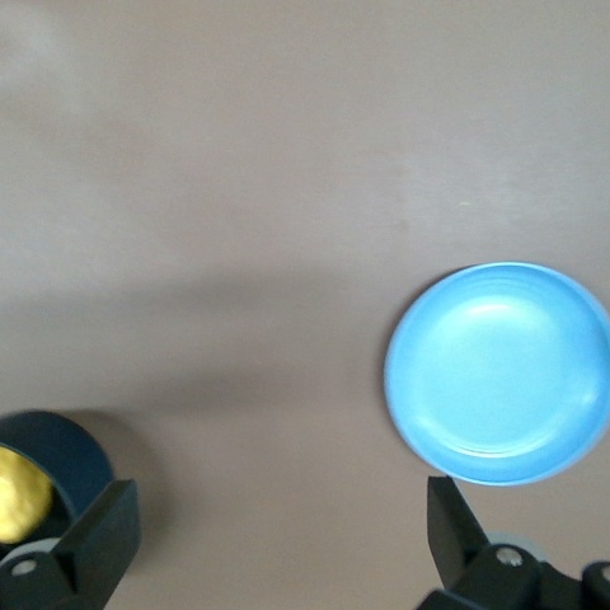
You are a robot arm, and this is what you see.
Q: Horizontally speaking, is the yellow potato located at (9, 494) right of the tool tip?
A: no
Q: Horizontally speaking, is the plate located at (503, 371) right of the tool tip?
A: yes
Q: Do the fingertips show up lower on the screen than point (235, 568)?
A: No.
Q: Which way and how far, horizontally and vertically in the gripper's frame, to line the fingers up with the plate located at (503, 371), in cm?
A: Go 18.2 cm right and 3.0 cm down.
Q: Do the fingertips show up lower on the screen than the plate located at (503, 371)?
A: Yes.
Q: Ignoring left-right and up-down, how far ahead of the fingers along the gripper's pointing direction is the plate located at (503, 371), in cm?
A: Around 27.2 cm forward.
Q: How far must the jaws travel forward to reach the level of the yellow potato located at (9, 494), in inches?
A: 10.0 in or so.
